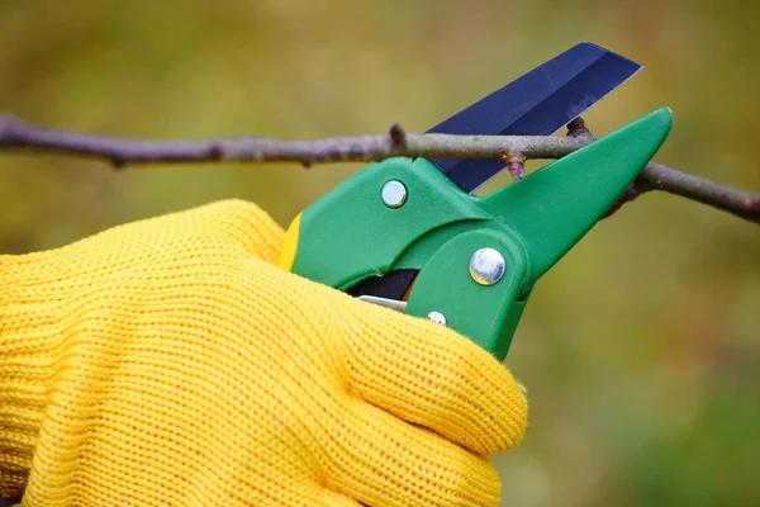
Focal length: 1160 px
Width-wise, the black blade at x=535, y=105 comes in at 20 mm.
The real-world width of the pruning shears at x=462, y=230 is close to 59 mm.
